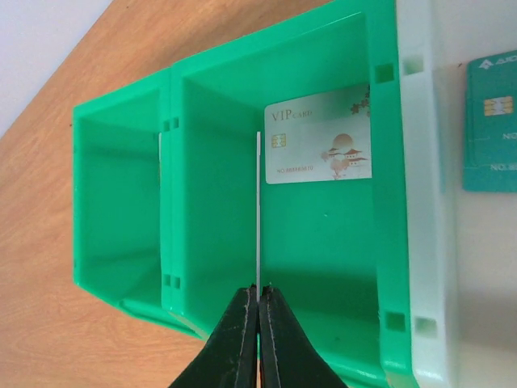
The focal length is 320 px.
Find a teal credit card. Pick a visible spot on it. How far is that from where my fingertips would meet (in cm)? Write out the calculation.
Where the fingertips would meet: at (258, 304), depth ≈ 9.5 cm
Teal credit card: at (490, 117), depth ≈ 15.4 cm
Forward = object depth − fingertip depth = 15.4 − 9.5 = 5.9 cm
Right of the fingertips ≈ 11.4 cm
Down from the fingertips ≈ -7.0 cm
Total distance = √(forward² + right² + down²) = √(5.9² + 11.4² + (-7.0)²) = 14.6 cm
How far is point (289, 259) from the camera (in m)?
0.220
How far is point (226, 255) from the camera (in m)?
0.199
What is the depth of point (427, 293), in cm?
10.4
